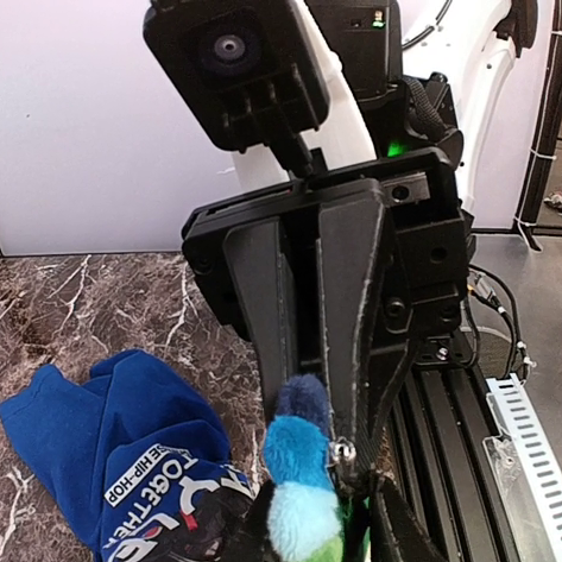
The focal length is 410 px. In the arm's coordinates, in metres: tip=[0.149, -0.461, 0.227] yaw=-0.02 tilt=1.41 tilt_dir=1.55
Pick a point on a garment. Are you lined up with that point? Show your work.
Garment: at (130, 450)
Where the gripper would land, going straight down: (320, 498)
Gap right in the picture ≈ -0.134 m
Gap up in the picture ≈ 0.100 m
Picture right, in the arm's axes = (cos(yaw), sin(yaw)) = (cos(-0.02), sin(-0.02)) = (1.000, -0.020)
Picture up, in the arm's axes = (-sin(yaw), cos(yaw)) = (0.020, 1.000)
Move = gap right · picture right + gap up · picture up = -0.134 · (1.000, -0.020) + 0.100 · (0.020, 1.000) = (-0.132, 0.103) m
Target = tip + move = (0.149, -0.461) + (-0.132, 0.103) = (0.017, -0.358) m
Length of the move = √((-0.132)² + 0.103²) = 0.167 m
Lined up (within 0.02 m)? 0.167 ≥ 0.02, so no
